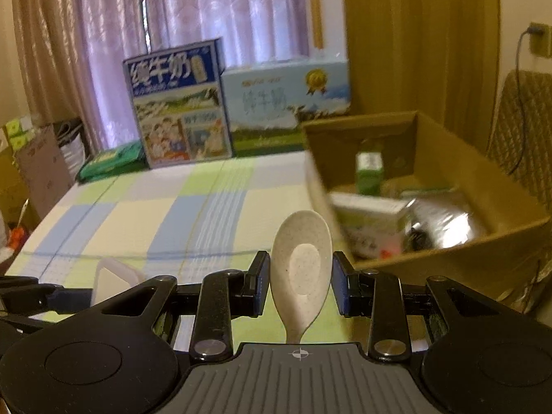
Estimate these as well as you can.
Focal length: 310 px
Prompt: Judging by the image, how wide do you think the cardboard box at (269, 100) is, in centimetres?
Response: about 27.3 centimetres

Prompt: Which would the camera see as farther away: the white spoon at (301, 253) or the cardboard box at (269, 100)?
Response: the cardboard box

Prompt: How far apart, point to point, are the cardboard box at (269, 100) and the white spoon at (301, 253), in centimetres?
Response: about 54.6 centimetres

